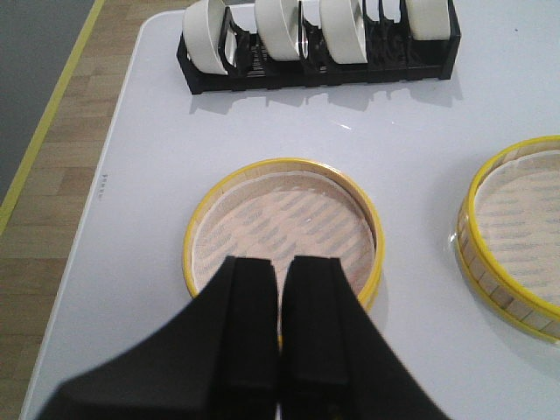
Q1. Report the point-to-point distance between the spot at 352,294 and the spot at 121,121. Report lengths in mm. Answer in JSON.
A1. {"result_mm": 661}

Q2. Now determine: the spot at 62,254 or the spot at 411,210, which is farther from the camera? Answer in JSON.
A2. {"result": "spot at 62,254"}

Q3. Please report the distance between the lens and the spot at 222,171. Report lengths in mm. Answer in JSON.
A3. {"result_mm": 611}

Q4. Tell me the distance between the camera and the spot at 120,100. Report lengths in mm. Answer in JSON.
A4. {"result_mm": 712}

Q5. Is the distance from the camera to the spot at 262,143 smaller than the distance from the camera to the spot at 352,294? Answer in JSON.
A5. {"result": false}

